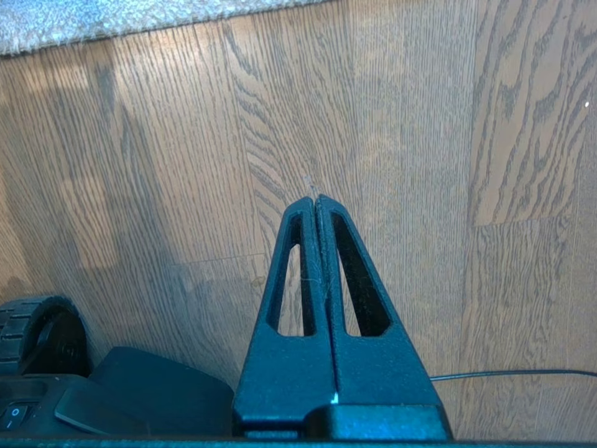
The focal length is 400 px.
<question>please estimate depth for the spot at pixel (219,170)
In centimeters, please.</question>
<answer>Maybe 45.9 centimeters.</answer>
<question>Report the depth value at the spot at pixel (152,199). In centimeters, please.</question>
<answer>Looks like 47.3 centimeters.</answer>
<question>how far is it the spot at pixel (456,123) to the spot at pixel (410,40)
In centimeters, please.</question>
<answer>Roughly 10.3 centimeters in a straight line.</answer>
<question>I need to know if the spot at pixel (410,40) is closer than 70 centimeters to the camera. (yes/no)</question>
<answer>Yes.</answer>
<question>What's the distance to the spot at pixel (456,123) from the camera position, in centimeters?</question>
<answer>About 44.3 centimeters.</answer>
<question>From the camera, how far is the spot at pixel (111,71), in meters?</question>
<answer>Around 0.413 meters.</answer>
